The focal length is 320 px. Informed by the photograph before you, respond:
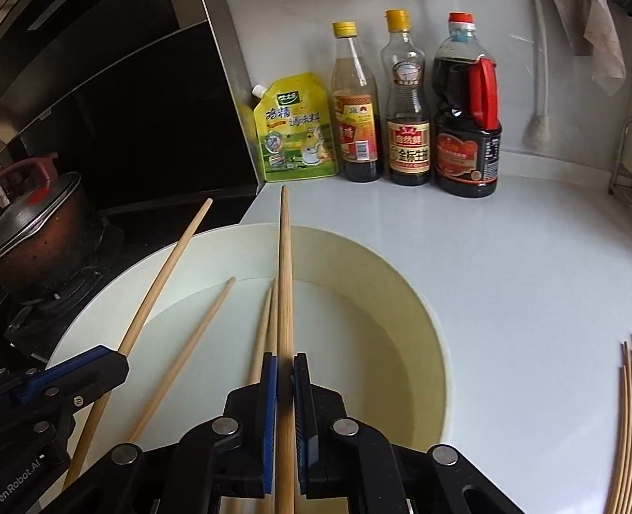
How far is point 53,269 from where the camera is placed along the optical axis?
0.285 meters

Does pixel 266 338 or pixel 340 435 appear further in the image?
pixel 266 338

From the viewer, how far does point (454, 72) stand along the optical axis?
32.5 centimetres

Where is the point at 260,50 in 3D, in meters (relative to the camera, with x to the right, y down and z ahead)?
(-0.078, -0.337, 0.432)

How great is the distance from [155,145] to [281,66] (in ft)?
0.826

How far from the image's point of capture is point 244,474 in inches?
2.33

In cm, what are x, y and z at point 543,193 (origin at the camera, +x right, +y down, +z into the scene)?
(36.6, -11.1, 40.7)

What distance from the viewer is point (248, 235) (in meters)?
0.278

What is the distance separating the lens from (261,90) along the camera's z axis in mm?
468

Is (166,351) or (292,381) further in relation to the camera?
(166,351)

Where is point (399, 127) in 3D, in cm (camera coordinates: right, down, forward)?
(11.7, -17.8, 40.2)

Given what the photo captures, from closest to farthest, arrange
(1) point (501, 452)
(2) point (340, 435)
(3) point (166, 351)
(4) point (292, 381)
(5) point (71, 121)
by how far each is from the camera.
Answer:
(2) point (340, 435)
(4) point (292, 381)
(1) point (501, 452)
(3) point (166, 351)
(5) point (71, 121)

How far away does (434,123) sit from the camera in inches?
15.83

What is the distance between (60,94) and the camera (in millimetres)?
422

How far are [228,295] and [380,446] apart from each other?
24.2cm

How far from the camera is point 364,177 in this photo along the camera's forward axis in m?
0.475

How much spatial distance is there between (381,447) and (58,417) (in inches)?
4.59

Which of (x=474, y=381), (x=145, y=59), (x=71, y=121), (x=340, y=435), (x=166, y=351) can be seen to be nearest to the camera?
(x=340, y=435)

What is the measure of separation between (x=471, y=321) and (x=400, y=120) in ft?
0.933

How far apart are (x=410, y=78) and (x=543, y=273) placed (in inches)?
11.14

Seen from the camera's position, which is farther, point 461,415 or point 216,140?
point 216,140

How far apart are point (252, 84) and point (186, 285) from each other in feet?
1.213

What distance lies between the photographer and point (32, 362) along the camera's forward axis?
28.4 cm
